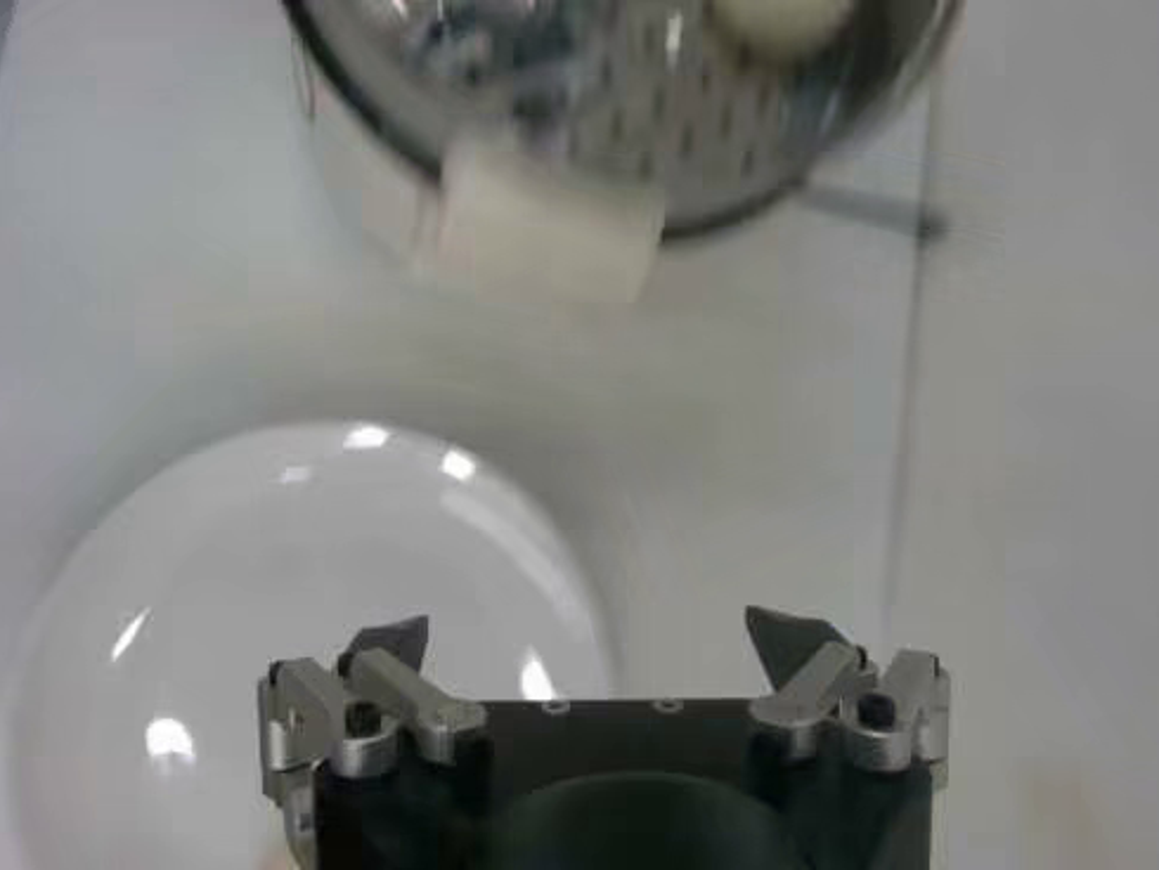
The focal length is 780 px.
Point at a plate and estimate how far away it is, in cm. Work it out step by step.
Position in the image: (223, 615)
Endpoints: (20, 768), (534, 506)
Size in pixels = √((534 − 20)² + (768 − 506)²) = 577 px
True size ≈ 29.3 cm
Distance = focal length × true size / size in pixels = 780 × 29.3 / 577 = 39.6 cm
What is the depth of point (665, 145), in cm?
36.2
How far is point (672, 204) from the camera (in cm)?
29.4
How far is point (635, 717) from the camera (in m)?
0.159
